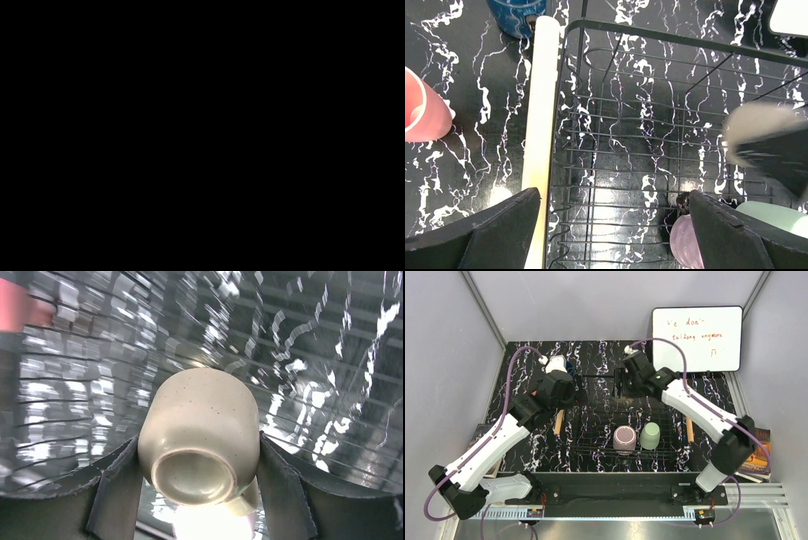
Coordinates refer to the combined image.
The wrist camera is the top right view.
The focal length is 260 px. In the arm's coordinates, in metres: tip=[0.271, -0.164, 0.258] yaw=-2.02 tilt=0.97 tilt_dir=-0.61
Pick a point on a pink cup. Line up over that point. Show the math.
Pink cup: pixel (424, 105)
Spot straight below the gripper: (578, 188)
Gap right in the picture ≈ -0.167 m
Gap up in the picture ≈ 0.084 m
Picture right, in the arm's axes = (cos(yaw), sin(yaw)) = (cos(-2.02), sin(-2.02)) = (-0.434, -0.901)
Picture up, in the arm's axes = (-sin(yaw), cos(yaw)) = (0.901, -0.434)
Move = gap right · picture right + gap up · picture up = -0.167 · (-0.434, -0.901) + 0.084 · (0.901, -0.434) = (0.148, 0.114) m
Target = tip + move = (0.271, -0.164) + (0.148, 0.114) = (0.419, -0.050) m
Distance to move = √(0.148² + 0.114²) = 0.187 m
Lined up before moving (within 0.02 m)? 0.187 ≥ 0.02, so no
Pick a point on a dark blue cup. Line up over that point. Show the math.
Dark blue cup: pixel (515, 12)
Spot straight below the gripper: (578, 188)
Gap right in the picture ≈ -0.089 m
Gap up in the picture ≈ 0.215 m
Picture right, in the arm's axes = (cos(yaw), sin(yaw)) = (cos(-2.02), sin(-2.02)) = (-0.434, -0.901)
Picture up, in the arm's axes = (-sin(yaw), cos(yaw)) = (0.901, -0.434)
Move = gap right · picture right + gap up · picture up = -0.089 · (-0.434, -0.901) + 0.215 · (0.901, -0.434) = (0.232, -0.013) m
Target = tip + move = (0.271, -0.164) + (0.232, -0.013) = (0.503, -0.177) m
Distance to move = √(0.232² + (-0.013)²) = 0.232 m
Lined up before moving (within 0.02 m)? 0.232 ≥ 0.02, so no
